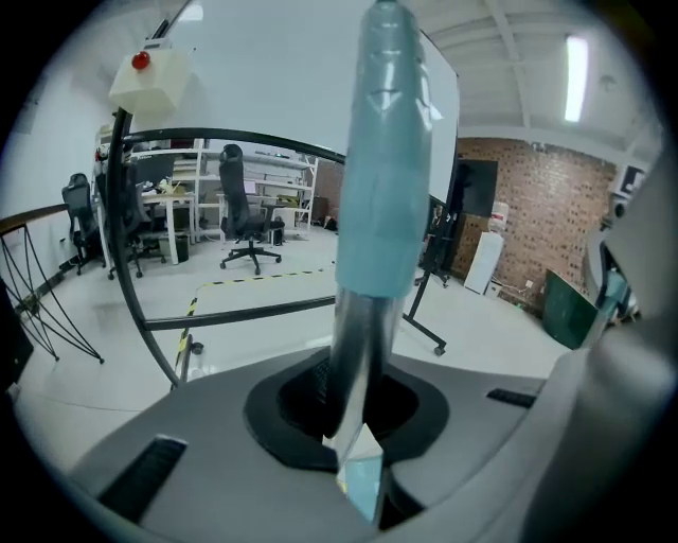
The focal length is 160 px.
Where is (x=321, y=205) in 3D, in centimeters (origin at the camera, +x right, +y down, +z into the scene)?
(-64.9, -224.9, 533.3)

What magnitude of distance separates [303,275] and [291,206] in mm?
1899

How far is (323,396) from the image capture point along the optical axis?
6.9 centimetres

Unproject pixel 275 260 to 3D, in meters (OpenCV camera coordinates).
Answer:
(-0.734, -0.107, 1.756)

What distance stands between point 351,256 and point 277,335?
2.974 ft

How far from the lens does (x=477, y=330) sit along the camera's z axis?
1.067 m

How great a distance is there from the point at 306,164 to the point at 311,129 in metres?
2.739

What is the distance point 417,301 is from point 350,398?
101.1cm

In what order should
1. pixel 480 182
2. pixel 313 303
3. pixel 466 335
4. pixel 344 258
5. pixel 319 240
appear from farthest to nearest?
pixel 319 240 > pixel 480 182 > pixel 466 335 > pixel 313 303 > pixel 344 258

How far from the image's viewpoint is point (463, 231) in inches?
87.25

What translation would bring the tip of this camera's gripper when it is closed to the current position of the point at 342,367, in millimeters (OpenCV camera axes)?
(-7, -11, -47)

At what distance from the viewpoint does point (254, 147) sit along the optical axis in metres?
2.500

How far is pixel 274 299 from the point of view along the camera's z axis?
1.108 m

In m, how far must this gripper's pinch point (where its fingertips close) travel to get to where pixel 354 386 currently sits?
0.049

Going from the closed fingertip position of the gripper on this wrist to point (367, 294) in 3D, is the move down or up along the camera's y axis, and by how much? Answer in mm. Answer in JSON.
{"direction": "up", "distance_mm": 44}

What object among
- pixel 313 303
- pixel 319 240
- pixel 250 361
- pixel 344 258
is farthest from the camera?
pixel 319 240

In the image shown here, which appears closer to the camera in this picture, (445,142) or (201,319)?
(201,319)

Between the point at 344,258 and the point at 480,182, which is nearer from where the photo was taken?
the point at 344,258

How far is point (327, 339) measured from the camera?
0.858 meters

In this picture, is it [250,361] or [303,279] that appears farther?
[303,279]

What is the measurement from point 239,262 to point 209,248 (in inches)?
28.81

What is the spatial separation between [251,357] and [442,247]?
2.556 meters

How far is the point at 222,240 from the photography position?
2.053 meters

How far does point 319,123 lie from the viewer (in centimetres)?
29.9

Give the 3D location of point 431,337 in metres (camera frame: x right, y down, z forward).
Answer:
(0.558, 0.416, 0.858)

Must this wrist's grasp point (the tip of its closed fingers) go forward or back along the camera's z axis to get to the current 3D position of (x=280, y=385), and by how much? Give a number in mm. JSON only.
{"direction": "back", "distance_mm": 51}

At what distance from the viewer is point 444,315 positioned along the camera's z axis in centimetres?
124.4
